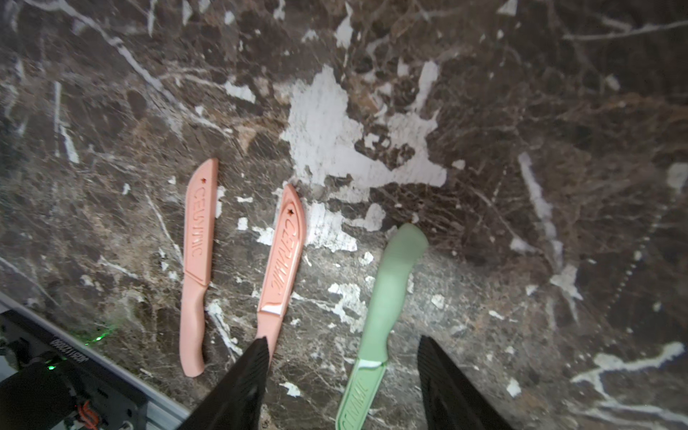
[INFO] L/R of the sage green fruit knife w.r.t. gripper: Right
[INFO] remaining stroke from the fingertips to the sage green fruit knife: 5.3 cm
